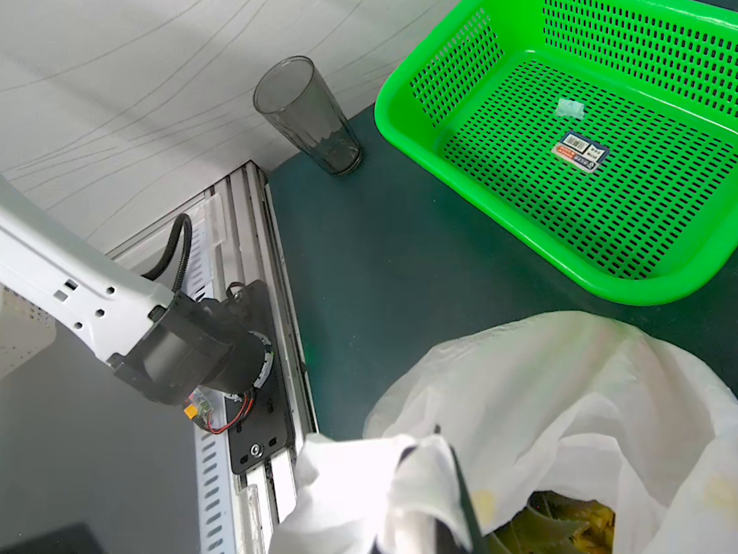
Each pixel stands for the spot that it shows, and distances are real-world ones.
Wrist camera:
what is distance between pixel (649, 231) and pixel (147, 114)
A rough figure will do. Roughly 63 cm.
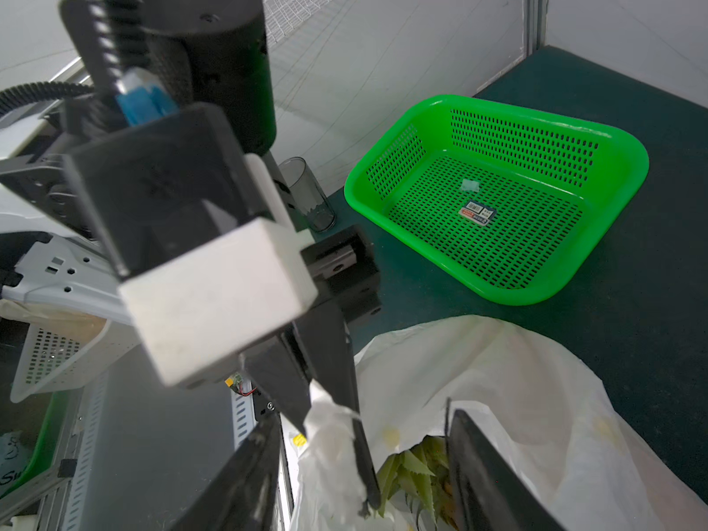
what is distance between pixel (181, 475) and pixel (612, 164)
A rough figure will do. Roughly 78 cm.
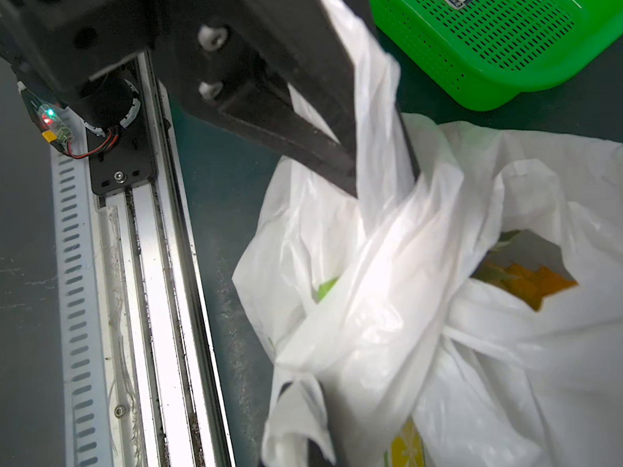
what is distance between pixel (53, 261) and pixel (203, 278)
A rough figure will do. Roughly 17 cm.
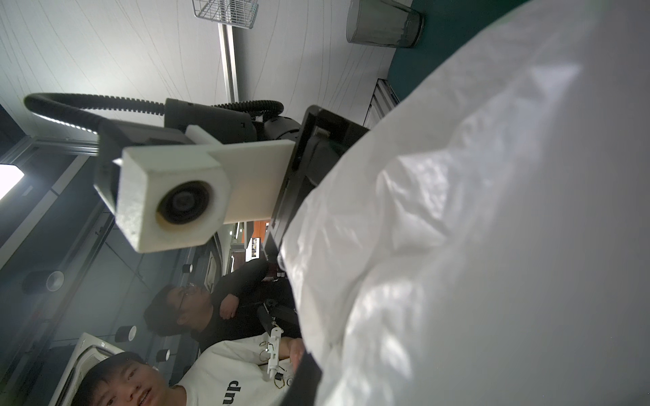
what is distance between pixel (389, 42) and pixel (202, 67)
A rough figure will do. Roughly 46 cm.
